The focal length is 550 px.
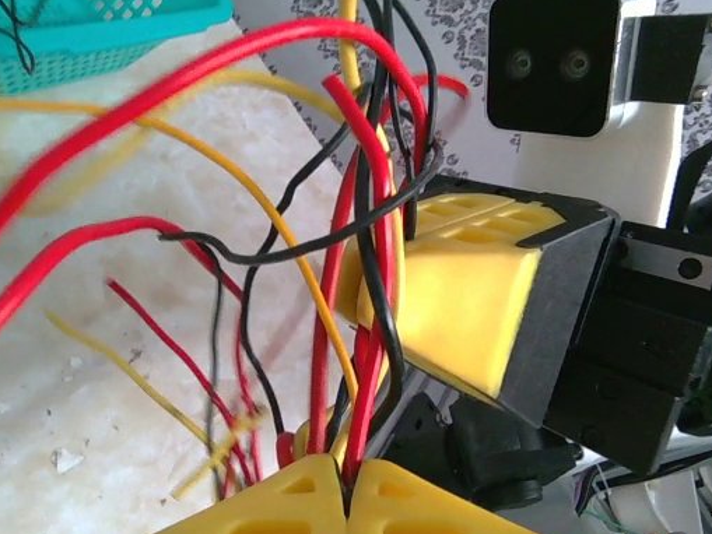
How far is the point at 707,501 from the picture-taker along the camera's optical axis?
3.808 feet

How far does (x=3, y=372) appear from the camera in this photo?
11.11 inches

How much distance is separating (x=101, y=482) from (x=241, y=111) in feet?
1.323

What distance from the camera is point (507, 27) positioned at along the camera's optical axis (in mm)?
170

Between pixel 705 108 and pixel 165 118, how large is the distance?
0.529 metres

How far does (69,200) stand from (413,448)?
324 mm

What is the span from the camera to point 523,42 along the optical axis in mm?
168

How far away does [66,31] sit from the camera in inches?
11.47

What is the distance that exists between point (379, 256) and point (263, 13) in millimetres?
719

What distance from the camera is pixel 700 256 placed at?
0.151 m

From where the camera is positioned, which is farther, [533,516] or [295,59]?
[295,59]

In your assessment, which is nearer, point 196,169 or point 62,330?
point 62,330

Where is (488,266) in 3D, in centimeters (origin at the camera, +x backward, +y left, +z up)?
(-11.8, -2.8, 0.0)

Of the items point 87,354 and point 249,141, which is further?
point 249,141

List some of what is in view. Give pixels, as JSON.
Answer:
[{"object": "cables", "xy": [369, 378]}]

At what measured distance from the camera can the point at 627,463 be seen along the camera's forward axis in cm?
14.9

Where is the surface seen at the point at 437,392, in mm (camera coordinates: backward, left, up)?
(-587, -87, -134)

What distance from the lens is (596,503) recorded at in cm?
74.1
